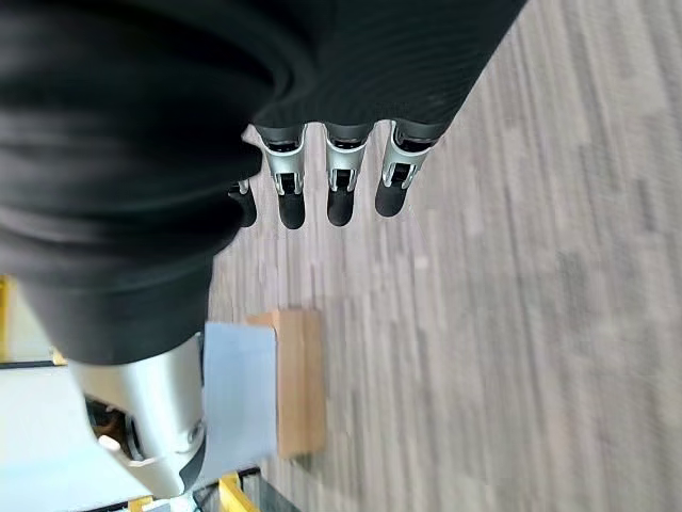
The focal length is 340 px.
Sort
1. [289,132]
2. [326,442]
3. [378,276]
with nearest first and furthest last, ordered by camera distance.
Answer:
[289,132], [378,276], [326,442]

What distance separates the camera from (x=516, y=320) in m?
0.567

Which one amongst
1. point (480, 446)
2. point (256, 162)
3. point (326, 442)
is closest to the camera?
point (256, 162)

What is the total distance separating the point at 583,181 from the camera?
48.8 cm

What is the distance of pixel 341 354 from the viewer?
94.9cm

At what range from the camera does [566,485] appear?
503 mm

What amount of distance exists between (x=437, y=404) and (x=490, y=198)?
1.363 feet

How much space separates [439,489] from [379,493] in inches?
7.63

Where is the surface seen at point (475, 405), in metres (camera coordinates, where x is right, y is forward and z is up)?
(0.278, 0.623, -0.246)

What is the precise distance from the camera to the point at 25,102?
1.56 inches

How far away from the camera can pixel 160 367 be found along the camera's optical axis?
0.070 meters

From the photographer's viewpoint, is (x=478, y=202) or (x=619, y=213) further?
(x=478, y=202)

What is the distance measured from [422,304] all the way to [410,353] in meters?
0.116

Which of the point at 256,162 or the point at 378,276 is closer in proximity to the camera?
the point at 256,162

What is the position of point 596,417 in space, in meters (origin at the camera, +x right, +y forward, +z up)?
(0.384, 0.475, -0.206)

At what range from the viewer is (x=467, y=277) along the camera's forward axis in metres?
0.638

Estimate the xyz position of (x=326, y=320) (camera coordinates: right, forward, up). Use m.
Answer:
(0.005, 1.005, -0.145)

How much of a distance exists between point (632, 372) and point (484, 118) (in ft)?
1.506

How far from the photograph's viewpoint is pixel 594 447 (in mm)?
476

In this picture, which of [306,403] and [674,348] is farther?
[306,403]

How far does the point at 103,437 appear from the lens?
78 millimetres

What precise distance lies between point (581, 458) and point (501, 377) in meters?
0.148

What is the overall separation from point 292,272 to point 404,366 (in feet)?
1.789
